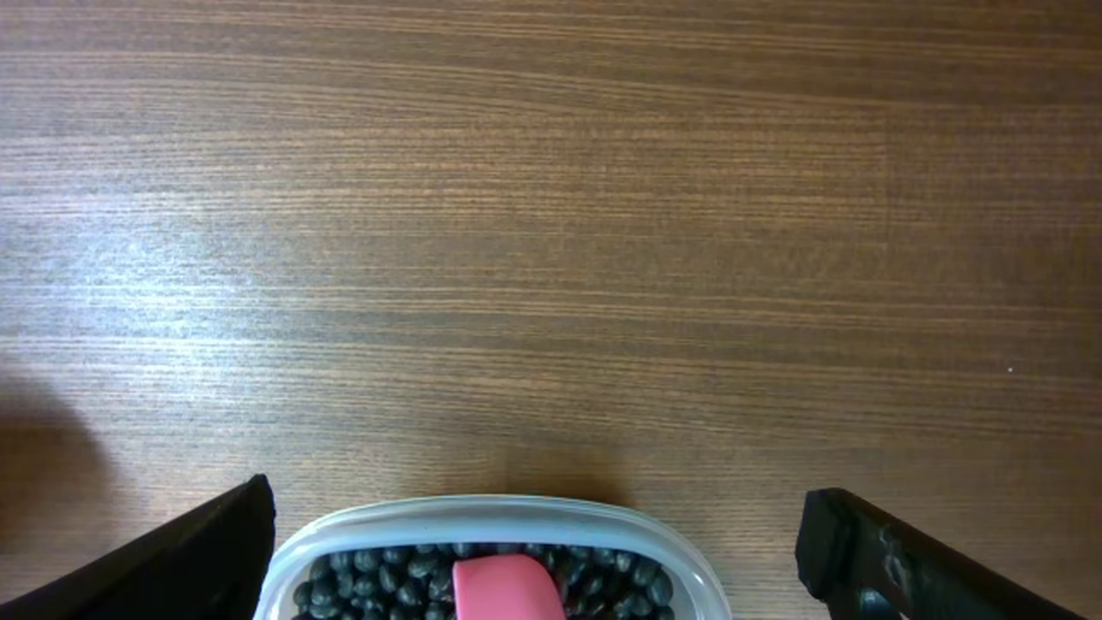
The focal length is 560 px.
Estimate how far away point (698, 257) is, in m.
0.246
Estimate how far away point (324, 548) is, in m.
0.178
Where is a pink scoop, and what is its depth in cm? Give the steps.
Pixel: (505, 586)
Edge pixels: (453, 587), (557, 587)
Span in pixels = 557 - 453 = 104 px
Actual span ≈ 3.6 cm
Depth = focal length * actual span / span in pixels = 560 * 3.6 / 104 = 19.4 cm
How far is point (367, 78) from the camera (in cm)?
25.1
